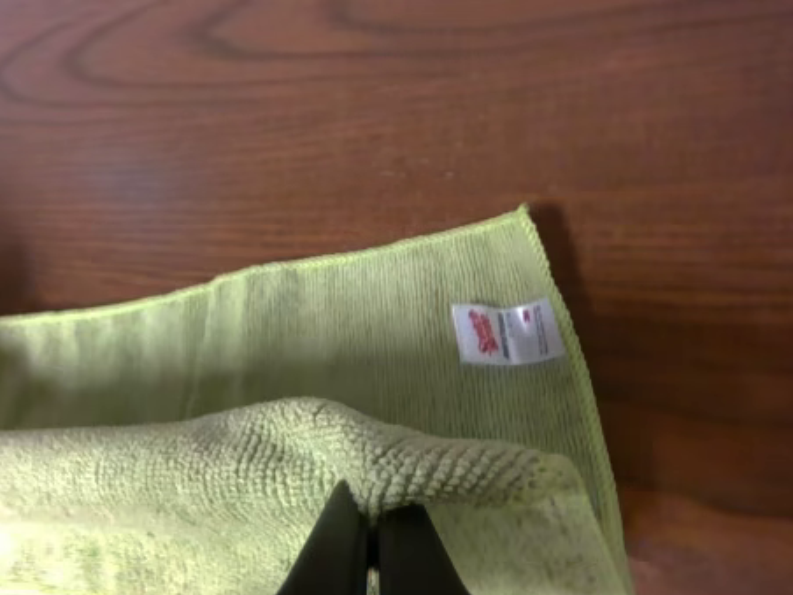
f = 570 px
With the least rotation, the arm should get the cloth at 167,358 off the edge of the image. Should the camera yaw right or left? Right.
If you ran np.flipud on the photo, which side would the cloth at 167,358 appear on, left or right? Left.
